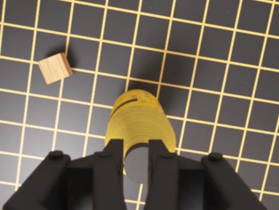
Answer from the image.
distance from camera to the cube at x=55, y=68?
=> 0.422 m
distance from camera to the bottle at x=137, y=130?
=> 0.299 m
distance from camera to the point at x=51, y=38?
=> 0.445 m
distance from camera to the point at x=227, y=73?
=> 0.460 m
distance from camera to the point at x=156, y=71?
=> 0.456 m
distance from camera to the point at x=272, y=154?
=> 0.481 m
